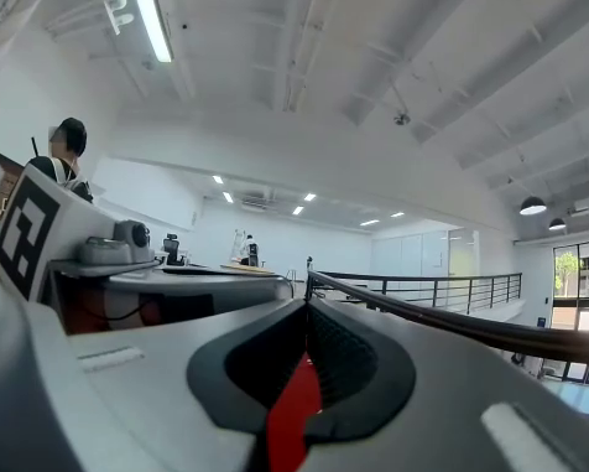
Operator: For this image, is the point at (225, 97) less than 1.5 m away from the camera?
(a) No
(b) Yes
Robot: a
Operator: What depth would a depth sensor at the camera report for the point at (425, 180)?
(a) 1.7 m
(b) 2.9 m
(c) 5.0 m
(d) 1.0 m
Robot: b
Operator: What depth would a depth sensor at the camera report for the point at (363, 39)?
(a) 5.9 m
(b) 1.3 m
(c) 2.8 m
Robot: b
